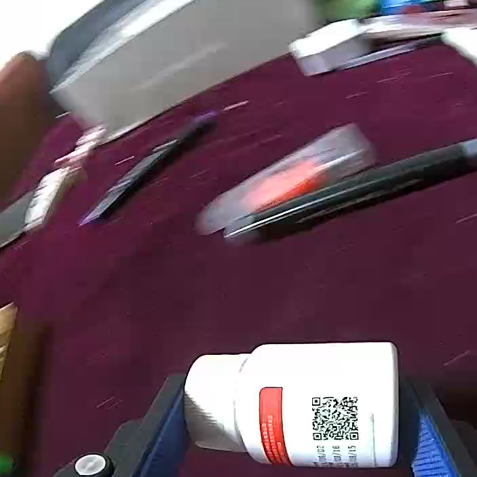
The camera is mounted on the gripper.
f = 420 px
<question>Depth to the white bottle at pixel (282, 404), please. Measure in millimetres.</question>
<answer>Maybe 95 millimetres.</answer>
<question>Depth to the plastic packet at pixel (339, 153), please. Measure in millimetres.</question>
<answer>Maybe 238 millimetres.</answer>
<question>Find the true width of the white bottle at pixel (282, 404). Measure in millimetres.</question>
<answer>Somewhere near 31 millimetres.</answer>
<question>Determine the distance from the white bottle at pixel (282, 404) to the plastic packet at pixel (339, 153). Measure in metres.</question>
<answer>Roughly 0.179 metres.</answer>
